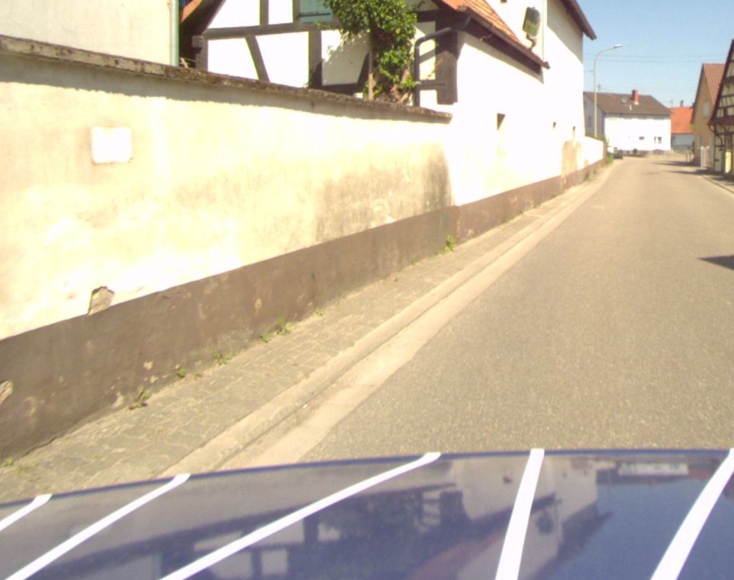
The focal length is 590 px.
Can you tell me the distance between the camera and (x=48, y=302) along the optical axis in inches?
139

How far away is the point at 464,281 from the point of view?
289 inches

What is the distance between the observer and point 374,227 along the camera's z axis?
6.53 meters

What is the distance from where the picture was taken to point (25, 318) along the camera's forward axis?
11.3 feet

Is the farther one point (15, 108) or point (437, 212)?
point (437, 212)

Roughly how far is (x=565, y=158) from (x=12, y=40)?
1487cm

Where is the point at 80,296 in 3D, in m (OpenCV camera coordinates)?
(-1.38, -0.02, 3.66)

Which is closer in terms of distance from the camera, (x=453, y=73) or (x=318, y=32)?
(x=453, y=73)

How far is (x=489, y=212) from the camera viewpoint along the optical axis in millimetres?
9919

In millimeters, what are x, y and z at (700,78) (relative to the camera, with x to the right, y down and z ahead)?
(25983, -16030, 39933)

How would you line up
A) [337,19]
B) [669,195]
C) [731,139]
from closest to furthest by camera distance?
[337,19], [669,195], [731,139]

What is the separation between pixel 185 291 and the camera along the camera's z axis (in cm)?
432

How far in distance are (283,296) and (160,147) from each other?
5.39 feet

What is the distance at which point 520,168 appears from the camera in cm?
1167

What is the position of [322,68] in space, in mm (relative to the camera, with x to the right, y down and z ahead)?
(-663, -3339, 9089)

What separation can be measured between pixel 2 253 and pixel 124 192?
0.68 metres

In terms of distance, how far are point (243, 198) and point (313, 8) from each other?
4.75m

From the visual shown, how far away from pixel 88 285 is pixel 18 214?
1.71 ft

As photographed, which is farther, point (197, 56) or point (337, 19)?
point (197, 56)

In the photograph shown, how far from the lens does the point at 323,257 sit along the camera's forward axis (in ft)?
18.7

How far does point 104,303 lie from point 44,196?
0.68 m

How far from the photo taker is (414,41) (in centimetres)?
832

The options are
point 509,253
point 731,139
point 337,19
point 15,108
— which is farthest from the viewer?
point 731,139
